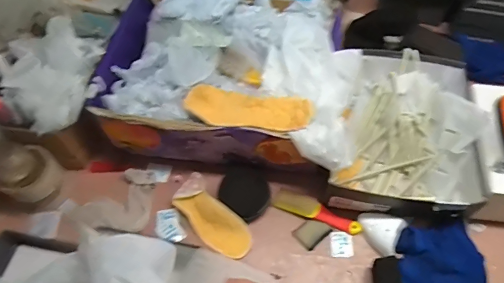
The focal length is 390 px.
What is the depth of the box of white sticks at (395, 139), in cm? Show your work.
Edges: (406, 50), (406, 214)
Actual size ≈ 30.5 cm
Size in pixels = 214 − 50 = 164 px
Depth = focal length × actual size ÷ size in pixels = 390 × 30.5 ÷ 164 = 72.5 cm
